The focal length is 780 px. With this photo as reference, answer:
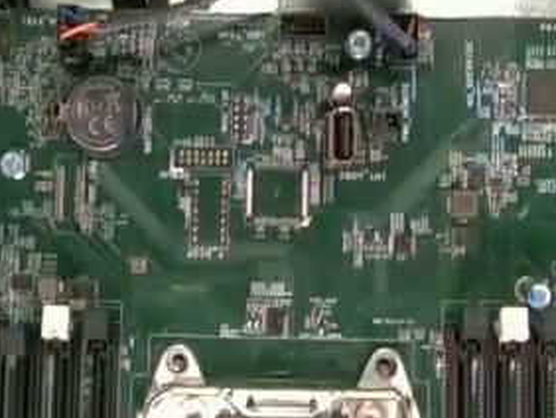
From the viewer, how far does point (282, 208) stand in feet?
0.706

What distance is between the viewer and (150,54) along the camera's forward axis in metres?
0.214

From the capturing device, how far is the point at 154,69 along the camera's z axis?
0.214 meters

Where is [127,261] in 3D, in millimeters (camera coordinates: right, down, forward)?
(-41, 14, 214)

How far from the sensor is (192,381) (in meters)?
0.213

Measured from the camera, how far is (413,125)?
216mm

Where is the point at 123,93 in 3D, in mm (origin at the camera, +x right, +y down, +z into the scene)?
(-42, -31, 208)

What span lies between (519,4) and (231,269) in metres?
0.116

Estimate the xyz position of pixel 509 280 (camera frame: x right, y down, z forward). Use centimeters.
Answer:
(6.3, 1.9, 21.7)

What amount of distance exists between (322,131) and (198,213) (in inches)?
1.61

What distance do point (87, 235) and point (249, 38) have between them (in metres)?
0.070

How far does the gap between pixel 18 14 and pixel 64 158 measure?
0.141 feet

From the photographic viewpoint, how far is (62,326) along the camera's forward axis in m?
0.195

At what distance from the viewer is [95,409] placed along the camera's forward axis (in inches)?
8.28

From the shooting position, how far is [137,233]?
214 mm

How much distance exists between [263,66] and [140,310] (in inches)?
2.95

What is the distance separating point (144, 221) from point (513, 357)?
4.10 inches

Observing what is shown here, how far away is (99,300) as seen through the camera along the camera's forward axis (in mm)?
214
